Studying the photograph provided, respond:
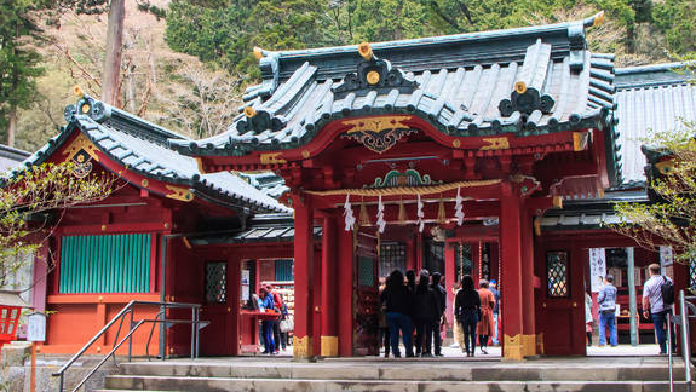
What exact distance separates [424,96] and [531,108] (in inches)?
57.3

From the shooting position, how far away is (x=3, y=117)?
3664 centimetres

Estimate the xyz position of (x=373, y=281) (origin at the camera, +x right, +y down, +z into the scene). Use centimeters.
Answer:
(45, 151, 1372)

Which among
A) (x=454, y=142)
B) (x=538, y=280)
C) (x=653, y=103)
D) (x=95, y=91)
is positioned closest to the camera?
(x=454, y=142)

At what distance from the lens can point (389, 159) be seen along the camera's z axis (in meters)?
11.9

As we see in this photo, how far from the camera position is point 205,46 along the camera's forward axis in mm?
40772

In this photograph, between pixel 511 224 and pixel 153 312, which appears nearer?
pixel 511 224

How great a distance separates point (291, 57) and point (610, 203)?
247 inches

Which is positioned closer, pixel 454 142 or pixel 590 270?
pixel 454 142

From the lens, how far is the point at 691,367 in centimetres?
921

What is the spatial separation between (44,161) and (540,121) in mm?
9042

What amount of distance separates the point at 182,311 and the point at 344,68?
17.7ft

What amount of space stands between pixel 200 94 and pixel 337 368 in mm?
26424

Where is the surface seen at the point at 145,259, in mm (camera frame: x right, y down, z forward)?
(-3660, 1154, 14213)

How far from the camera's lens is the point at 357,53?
13762 mm

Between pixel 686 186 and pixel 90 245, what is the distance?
10412 millimetres

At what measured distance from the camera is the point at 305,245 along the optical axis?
39.3ft

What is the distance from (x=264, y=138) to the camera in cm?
1128

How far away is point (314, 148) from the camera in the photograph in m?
11.0

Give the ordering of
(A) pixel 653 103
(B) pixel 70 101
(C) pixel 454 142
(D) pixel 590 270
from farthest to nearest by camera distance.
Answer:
(B) pixel 70 101
(D) pixel 590 270
(A) pixel 653 103
(C) pixel 454 142

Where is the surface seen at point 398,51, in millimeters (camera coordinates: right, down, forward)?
(910, -2580, 13865)

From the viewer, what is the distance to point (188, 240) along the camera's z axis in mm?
14289

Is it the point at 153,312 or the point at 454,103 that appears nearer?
the point at 454,103
